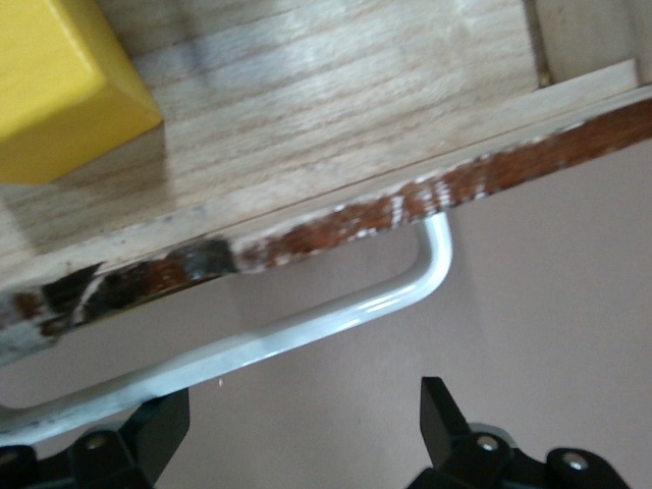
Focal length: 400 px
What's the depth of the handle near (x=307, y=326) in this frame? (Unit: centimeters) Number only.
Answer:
13.2
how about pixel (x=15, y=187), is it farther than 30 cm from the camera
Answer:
No.
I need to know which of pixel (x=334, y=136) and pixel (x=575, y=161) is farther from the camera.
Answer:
pixel (x=334, y=136)
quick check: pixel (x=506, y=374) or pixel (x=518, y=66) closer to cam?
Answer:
pixel (x=518, y=66)
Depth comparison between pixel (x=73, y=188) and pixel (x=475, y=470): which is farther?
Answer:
pixel (x=73, y=188)
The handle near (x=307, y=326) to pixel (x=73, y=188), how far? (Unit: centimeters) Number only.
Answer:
10.5
